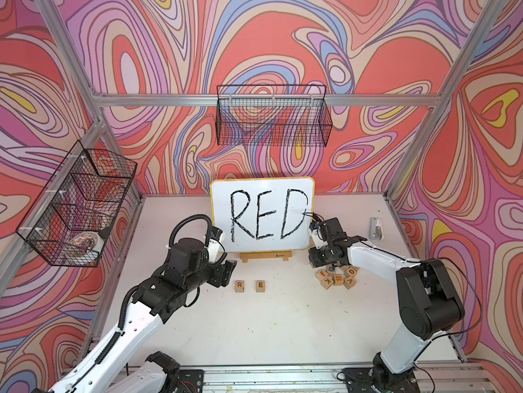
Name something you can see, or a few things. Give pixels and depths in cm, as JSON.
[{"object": "grey whiteboard eraser", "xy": [376, 225], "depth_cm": 108.6}, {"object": "aluminium rail at front", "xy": [434, 383], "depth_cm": 66.7}, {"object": "tape roll in basket", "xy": [92, 240], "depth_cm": 72.9}, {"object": "whiteboard with yellow rim", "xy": [253, 214], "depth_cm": 91.4}, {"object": "wooden whiteboard stand", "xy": [244, 256], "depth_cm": 96.7}]
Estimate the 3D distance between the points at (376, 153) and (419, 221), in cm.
32.5
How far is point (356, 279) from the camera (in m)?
0.953
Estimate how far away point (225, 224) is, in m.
0.921
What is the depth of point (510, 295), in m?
0.681
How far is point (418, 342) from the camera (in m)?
0.522
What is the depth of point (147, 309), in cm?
48.8
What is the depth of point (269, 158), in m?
1.127
